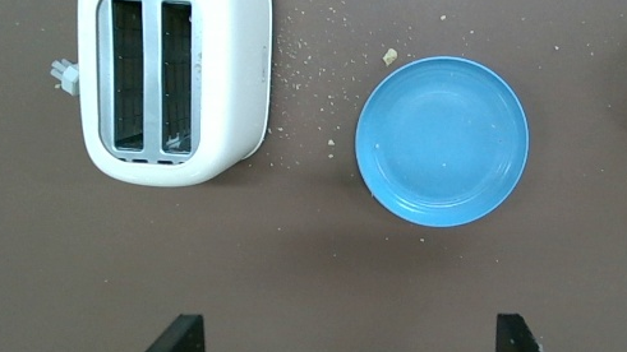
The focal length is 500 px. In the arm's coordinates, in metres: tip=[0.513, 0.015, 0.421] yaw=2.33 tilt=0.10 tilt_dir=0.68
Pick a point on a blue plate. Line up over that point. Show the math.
Blue plate: at (443, 135)
Spot straight below the gripper: (377, 123)
Error right in the picture: about 0.078 m
Error up in the picture: about -0.017 m
Picture right, in the arm's axes = (cos(yaw), sin(yaw)) = (cos(2.33), sin(2.33)) = (-0.688, 0.725)
Picture up, in the arm's axes = (-sin(yaw), cos(yaw)) = (-0.725, -0.688)
Move = error right * picture right + error up * picture up = 0.078 * (-0.688, 0.725) + (-0.017) * (-0.725, -0.688) = (-0.041, 0.068) m
New position = tip + move = (0.513, 0.015) + (-0.041, 0.068) = (0.472, 0.083) m
Distance to move = sqrt((-0.041)^2 + 0.068^2) = 0.079 m
Lined up already (within 0.02 m)? 0.079 >= 0.02, so no
